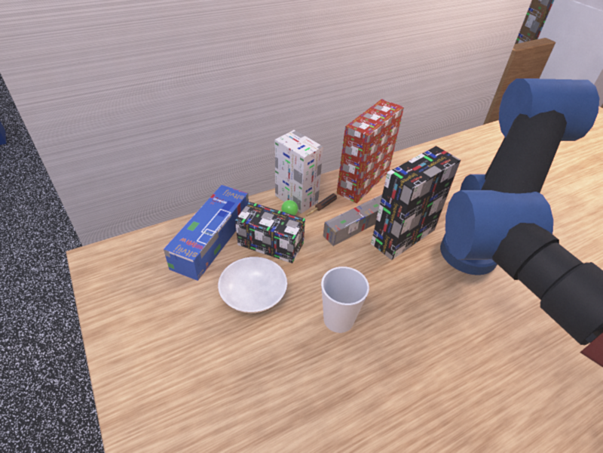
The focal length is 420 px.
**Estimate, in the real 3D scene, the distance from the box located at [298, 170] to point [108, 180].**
around 61.8cm

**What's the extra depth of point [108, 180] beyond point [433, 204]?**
around 32.7cm

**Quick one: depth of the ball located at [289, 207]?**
around 97.7cm

